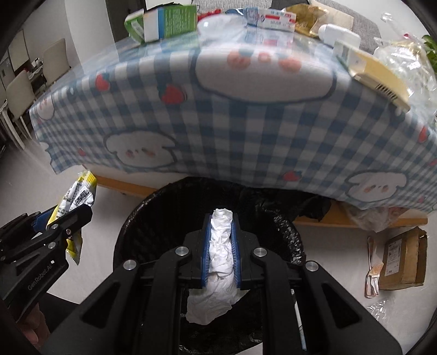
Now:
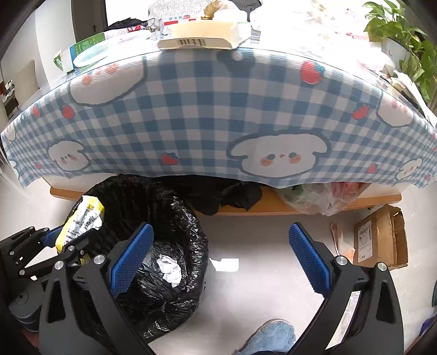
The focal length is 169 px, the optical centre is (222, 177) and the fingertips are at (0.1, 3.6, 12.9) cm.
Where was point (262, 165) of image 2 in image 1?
[363, 192]
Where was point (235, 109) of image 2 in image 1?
[375, 149]
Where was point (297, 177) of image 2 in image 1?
[378, 202]
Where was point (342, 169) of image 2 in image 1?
[405, 198]
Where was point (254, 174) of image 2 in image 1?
[352, 197]
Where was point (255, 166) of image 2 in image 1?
[358, 192]
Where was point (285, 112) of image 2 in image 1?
[399, 158]
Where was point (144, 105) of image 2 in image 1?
[305, 122]
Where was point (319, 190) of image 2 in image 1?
[380, 210]
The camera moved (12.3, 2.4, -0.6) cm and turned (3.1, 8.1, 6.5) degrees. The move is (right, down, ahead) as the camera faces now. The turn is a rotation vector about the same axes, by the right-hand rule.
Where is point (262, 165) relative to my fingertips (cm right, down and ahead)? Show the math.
Match in image 1: (363, 192)
Lens distortion: too large to triangulate
Depth ≈ 20.7 cm
Right of the camera = (x - centre x) × depth / focal length = (262 - 222) × 20.7 / 169 = 4.9 cm
Down from the camera = (y - centre y) × depth / focal length = (165 - 177) × 20.7 / 169 = -1.5 cm
From the fingertips = (right, down, depth) - fingertips = (4.9, -1.5, 20.7) - (0.1, 3.6, 12.9) = (4.8, -5.1, 7.8) cm
Would the fingertips close on that exact spot? no
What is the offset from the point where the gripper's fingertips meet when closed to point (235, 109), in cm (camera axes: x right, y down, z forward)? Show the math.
Match in image 1: (375, 149)
Lens distortion: too large to triangulate
Depth ≈ 14.6 cm
Right of the camera ≈ 1.2 cm
Down from the camera ≈ -6.3 cm
From the fingertips = (right, down, depth) - fingertips = (1.2, -6.3, 14.6) - (0.1, 3.6, 12.9) = (1.1, -9.9, 1.7) cm
Would the fingertips close on that exact spot? no
